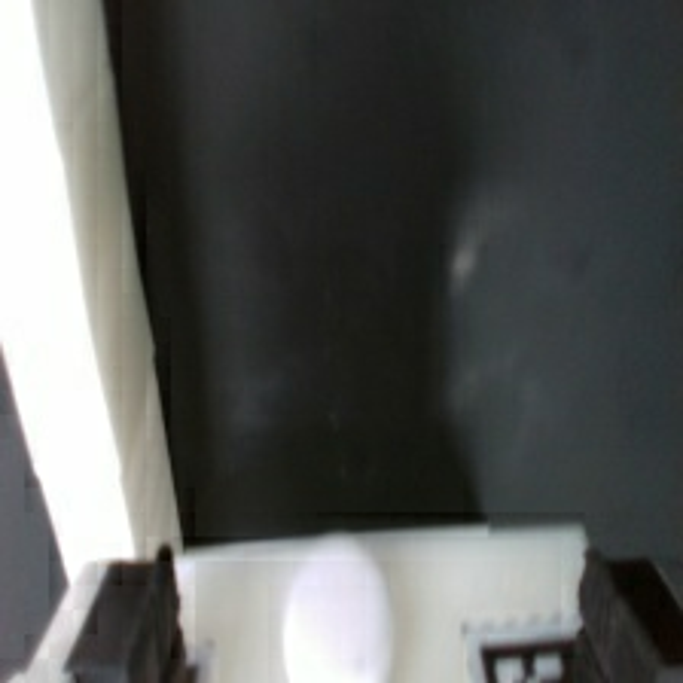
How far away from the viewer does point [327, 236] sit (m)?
0.138
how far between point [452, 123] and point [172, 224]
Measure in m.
0.079
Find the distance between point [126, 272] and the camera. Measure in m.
0.130
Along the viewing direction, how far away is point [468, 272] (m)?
0.145
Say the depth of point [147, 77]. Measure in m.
0.121
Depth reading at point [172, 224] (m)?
0.135
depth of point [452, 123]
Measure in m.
0.129
